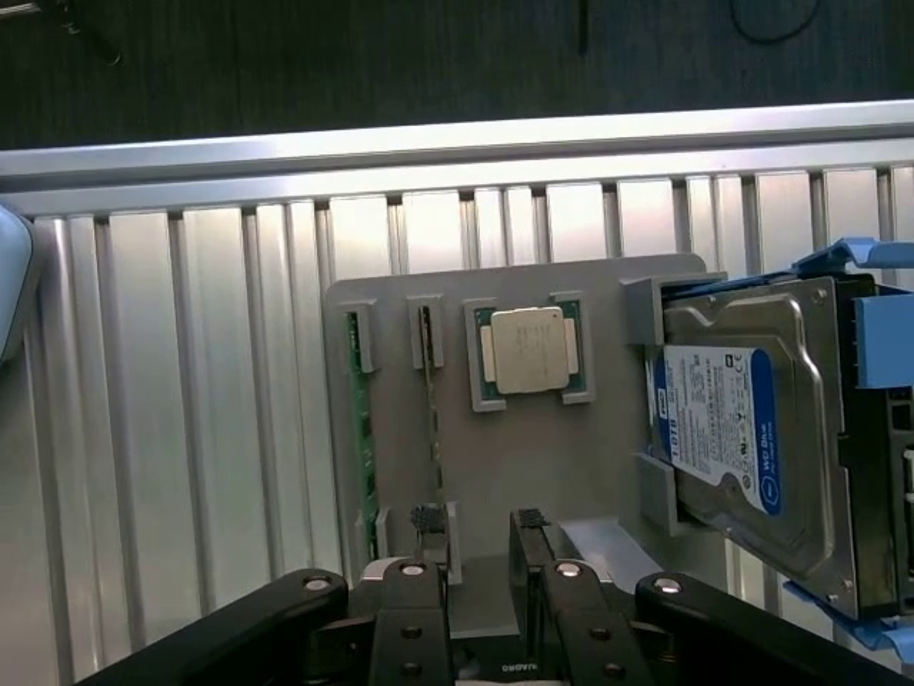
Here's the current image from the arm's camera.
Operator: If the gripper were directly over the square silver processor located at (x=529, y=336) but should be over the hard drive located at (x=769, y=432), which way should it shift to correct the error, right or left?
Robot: right
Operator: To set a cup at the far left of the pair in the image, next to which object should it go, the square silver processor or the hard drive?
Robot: the square silver processor
